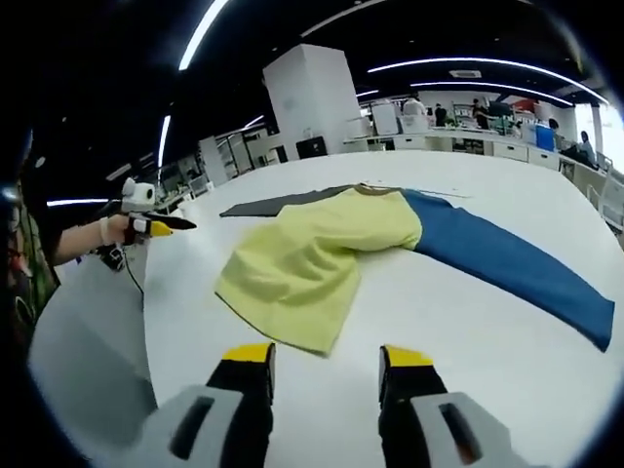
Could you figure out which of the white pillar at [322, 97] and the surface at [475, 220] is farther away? The white pillar at [322, 97].
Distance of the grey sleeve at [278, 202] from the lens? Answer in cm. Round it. 57 cm.
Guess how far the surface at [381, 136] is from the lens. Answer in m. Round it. 2.10 m.
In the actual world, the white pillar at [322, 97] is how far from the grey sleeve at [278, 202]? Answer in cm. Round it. 255 cm.
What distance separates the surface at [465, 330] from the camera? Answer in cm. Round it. 13 cm.
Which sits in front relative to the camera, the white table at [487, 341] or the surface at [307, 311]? The white table at [487, 341].
